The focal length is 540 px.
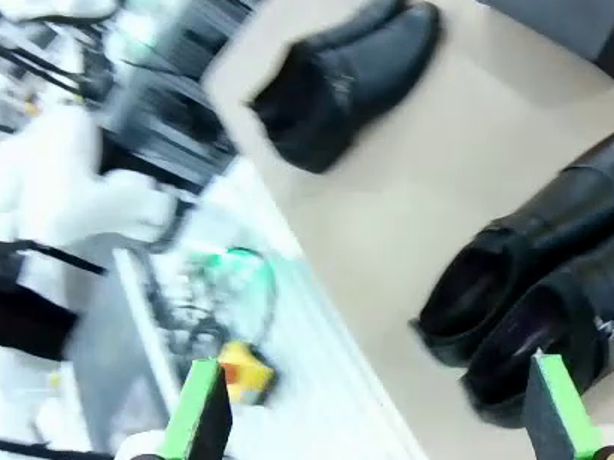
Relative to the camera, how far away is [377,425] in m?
0.687

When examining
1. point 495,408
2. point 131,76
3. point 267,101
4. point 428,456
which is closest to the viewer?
point 495,408

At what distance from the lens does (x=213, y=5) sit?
70.30 inches

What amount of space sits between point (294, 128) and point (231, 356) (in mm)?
380

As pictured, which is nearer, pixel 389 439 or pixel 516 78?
pixel 516 78

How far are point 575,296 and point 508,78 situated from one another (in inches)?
11.93

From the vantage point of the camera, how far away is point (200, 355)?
974 mm

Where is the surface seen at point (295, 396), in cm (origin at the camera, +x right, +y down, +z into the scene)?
(-2.0, 25.6, 80.7)

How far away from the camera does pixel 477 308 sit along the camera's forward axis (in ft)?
1.346

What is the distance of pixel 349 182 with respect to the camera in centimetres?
66.6

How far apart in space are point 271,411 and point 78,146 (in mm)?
529

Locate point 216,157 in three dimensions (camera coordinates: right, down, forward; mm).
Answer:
(-389, -311, 2290)

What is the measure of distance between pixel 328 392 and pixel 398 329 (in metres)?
0.263

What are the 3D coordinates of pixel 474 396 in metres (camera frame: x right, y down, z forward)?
(0.122, 0.124, 0.372)

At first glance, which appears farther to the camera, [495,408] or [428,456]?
[428,456]

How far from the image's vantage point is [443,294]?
434 mm

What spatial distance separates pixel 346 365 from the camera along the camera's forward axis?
75.9 centimetres

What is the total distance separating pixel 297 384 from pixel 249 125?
419 millimetres

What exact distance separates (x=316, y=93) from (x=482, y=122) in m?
0.202

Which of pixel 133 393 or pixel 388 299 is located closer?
pixel 388 299

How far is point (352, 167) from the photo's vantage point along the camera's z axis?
673 mm

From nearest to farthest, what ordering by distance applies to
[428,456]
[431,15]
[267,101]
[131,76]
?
[428,456] < [431,15] < [267,101] < [131,76]

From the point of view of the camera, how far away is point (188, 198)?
38.00 inches
